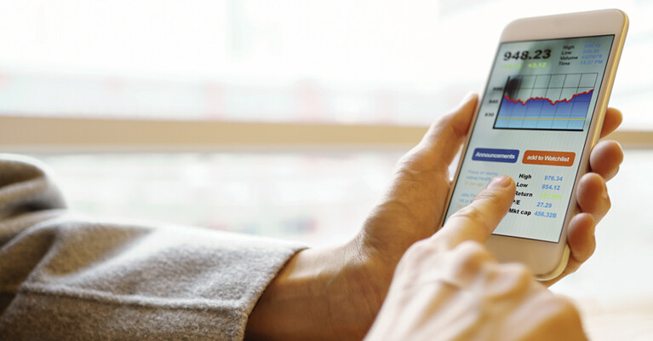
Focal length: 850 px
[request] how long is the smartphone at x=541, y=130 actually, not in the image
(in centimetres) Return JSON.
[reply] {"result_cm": 13.5}
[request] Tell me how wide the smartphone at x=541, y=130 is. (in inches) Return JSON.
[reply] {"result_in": 2.6}
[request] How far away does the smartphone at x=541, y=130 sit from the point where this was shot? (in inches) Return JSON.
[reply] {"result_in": 17.9}
